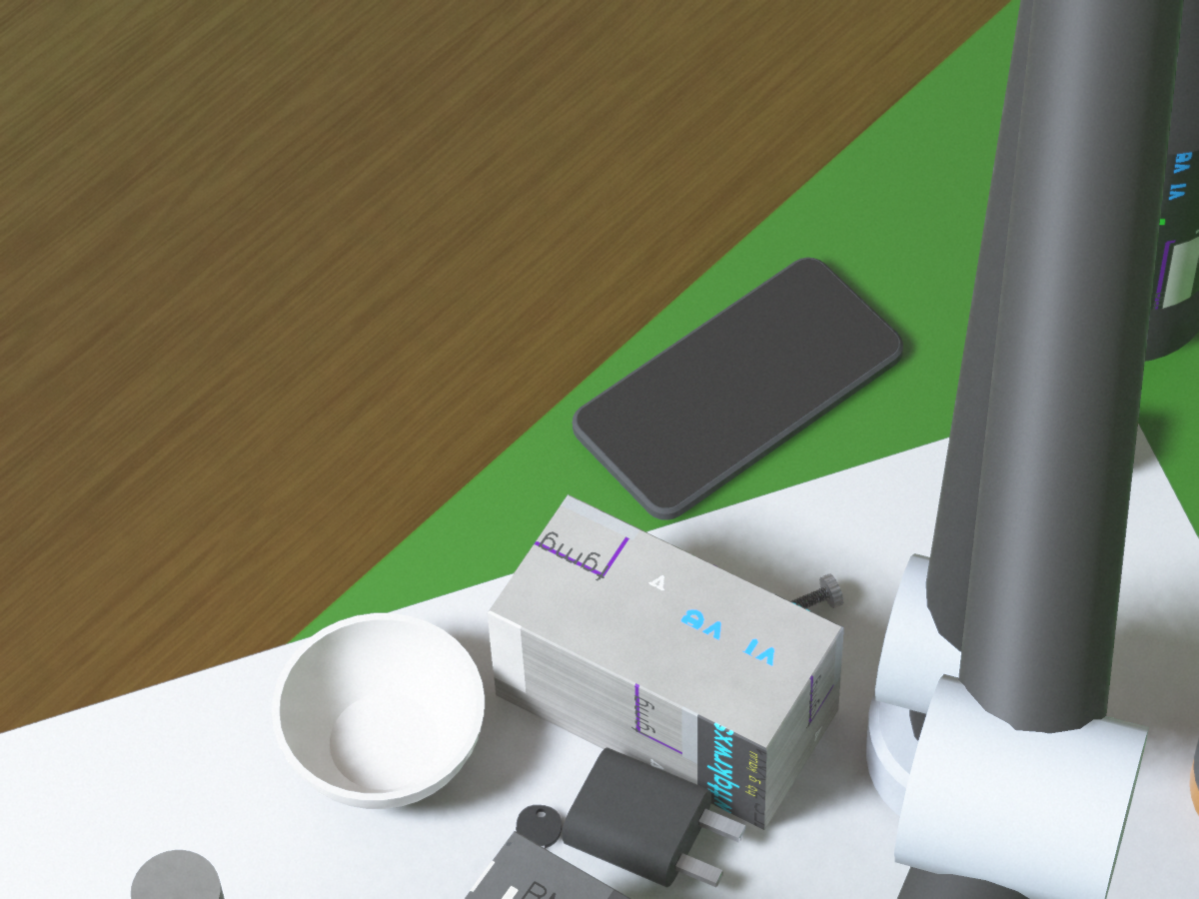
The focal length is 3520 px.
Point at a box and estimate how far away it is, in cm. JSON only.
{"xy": [665, 659], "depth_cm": 139.7}
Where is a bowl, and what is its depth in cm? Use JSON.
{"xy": [378, 710], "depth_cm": 146.3}
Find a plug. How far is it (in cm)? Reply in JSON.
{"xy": [644, 820], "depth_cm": 141.1}
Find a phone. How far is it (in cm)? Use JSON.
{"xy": [736, 388], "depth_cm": 154.1}
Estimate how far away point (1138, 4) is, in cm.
106.9
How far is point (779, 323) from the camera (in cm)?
156.0
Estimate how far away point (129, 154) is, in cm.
179.9
